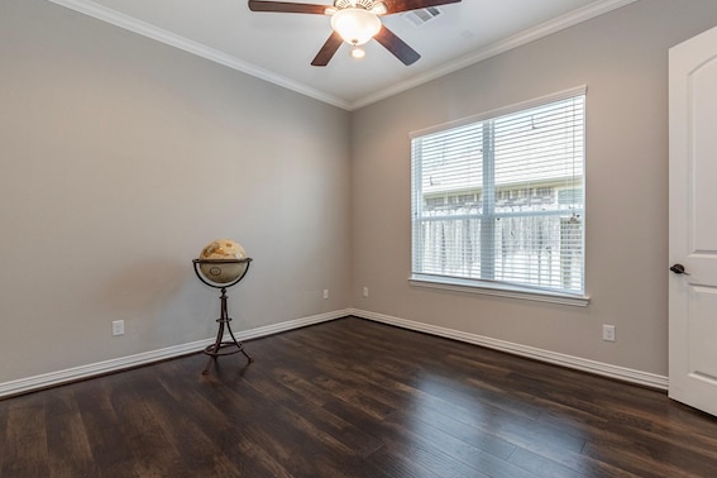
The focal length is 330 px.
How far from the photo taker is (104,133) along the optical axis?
269 centimetres

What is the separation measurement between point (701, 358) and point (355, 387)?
2.25m

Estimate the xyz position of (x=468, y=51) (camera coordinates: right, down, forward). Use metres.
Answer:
(1.11, -1.91, 3.30)

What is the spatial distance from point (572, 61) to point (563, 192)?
111cm

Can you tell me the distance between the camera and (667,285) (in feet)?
7.78

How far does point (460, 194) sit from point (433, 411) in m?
2.28

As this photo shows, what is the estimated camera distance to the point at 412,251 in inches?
157

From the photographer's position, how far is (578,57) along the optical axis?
9.01ft

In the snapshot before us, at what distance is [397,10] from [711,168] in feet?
7.20

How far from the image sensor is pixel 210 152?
10.8ft

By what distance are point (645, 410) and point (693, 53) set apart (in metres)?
2.32

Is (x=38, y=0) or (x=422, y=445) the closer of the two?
(x=422, y=445)

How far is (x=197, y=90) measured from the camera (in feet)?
10.6

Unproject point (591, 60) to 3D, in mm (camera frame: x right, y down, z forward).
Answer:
(1910, -1472, 2684)

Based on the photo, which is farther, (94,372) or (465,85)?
(465,85)

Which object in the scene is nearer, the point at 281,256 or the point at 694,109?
the point at 694,109

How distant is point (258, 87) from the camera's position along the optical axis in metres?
3.68

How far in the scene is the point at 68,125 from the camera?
99.6 inches

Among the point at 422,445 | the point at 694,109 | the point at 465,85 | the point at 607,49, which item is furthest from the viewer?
the point at 465,85

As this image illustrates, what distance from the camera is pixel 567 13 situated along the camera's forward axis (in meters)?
2.72

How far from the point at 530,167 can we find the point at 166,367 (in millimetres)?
3741

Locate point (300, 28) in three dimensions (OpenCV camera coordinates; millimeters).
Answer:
(-529, -1905, 2921)

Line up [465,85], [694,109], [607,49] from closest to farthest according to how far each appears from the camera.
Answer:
[694,109] → [607,49] → [465,85]
